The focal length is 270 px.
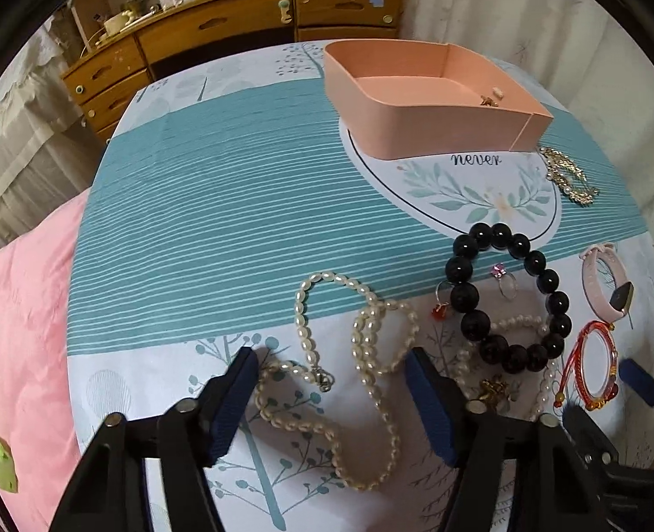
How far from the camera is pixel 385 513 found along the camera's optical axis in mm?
88

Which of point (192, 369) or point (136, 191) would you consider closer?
point (192, 369)

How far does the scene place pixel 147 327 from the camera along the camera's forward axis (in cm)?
12.6

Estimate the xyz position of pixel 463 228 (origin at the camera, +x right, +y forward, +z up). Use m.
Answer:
(0.083, 0.151, 0.024)

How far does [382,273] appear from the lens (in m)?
0.139

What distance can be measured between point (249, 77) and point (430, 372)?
30.6 cm

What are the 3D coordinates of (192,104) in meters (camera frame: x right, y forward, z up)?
(-0.135, 0.214, 0.166)

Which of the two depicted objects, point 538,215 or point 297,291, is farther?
point 538,215

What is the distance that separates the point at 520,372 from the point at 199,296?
0.600 ft

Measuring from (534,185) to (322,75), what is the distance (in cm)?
22.4

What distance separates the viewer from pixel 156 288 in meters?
0.135

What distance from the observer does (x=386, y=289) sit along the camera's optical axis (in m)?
0.135

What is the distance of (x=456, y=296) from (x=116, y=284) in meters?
0.202

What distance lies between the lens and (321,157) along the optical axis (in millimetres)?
173

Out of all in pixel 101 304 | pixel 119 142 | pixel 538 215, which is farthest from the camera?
pixel 119 142

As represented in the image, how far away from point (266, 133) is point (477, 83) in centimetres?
23.2

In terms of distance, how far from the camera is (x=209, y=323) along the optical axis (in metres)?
0.128

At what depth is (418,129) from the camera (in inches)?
5.92

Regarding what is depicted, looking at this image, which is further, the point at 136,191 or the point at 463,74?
the point at 463,74

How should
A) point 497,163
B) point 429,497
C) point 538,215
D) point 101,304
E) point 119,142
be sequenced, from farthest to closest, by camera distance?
1. point 119,142
2. point 497,163
3. point 538,215
4. point 101,304
5. point 429,497

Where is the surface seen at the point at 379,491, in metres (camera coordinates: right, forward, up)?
(0.025, 0.094, -0.106)

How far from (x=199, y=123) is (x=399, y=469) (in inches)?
11.30

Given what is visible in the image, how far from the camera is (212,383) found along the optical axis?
8.3 cm
